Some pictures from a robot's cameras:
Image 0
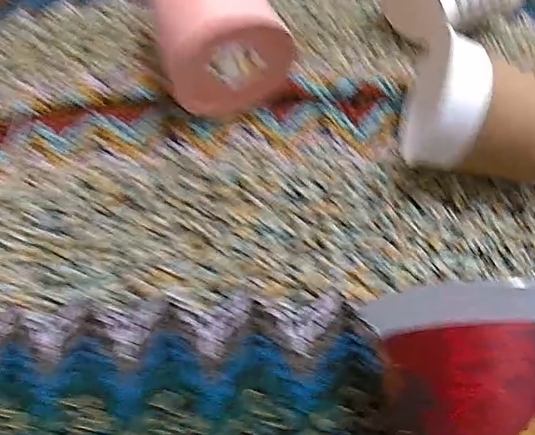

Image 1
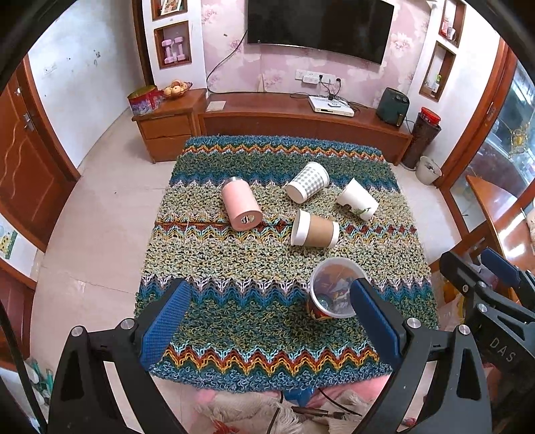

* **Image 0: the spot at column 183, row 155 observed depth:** 10.0 inches
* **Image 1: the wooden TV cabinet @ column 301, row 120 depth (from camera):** 52.1 inches
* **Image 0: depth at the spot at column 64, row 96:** 11.0 inches
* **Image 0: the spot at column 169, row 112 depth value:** 10.6 inches
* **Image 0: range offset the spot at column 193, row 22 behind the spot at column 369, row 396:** 1.2 inches
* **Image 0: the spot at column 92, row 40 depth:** 12.1 inches
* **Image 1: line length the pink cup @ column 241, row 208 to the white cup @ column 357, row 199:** 9.8 inches
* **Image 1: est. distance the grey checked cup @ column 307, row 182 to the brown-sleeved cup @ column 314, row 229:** 4.8 inches
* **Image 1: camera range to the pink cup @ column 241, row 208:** 15.1 inches
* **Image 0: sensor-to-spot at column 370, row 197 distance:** 9.4 inches
